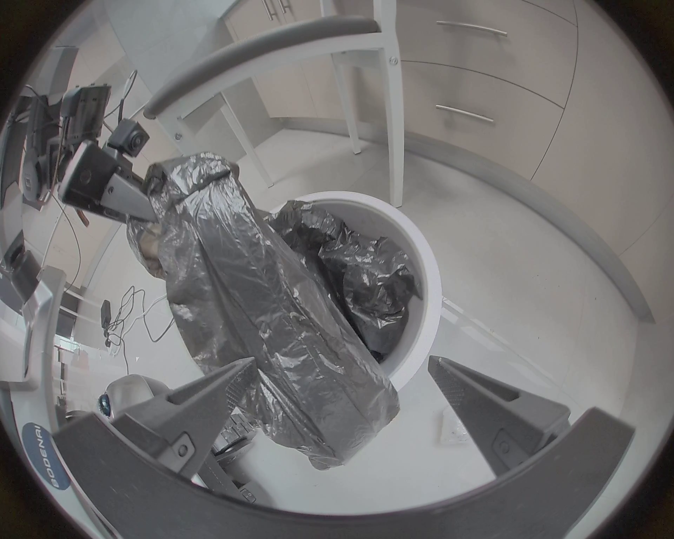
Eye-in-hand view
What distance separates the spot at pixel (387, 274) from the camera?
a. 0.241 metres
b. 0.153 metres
b
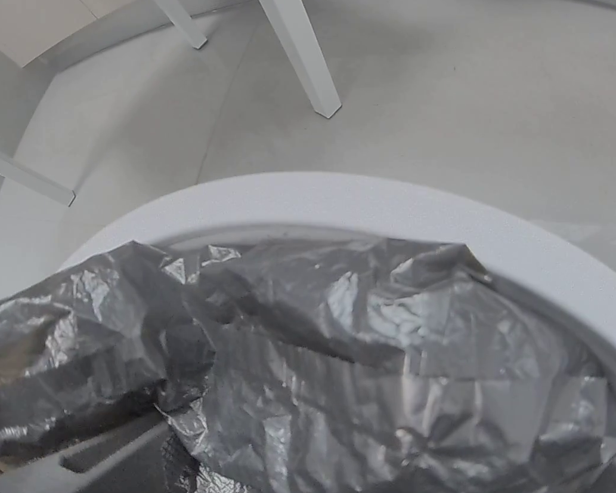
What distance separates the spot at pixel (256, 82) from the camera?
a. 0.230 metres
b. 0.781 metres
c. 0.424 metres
c
